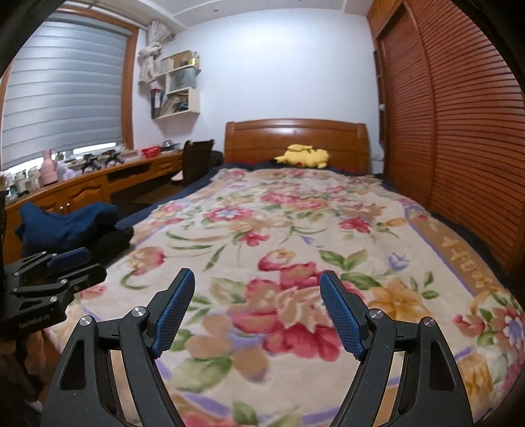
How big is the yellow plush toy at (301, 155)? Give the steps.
Physical size ≈ 38.9 cm
Opposite edges: (284, 153), (328, 159)
Size in pixels = √((328 − 284)² + (159 − 153)²) = 44 px
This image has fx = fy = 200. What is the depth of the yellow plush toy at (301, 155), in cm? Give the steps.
Distance = focal length × physical size / size in pixels = 200 × 38.9 / 44 = 176.8 cm
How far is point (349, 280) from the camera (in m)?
0.424
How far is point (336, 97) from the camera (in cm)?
169.9
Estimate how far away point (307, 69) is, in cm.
165.0
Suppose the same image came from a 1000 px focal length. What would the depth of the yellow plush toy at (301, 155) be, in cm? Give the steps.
Distance = focal length × physical size / size in pixels = 1000 × 38.9 / 44 = 884.1 cm
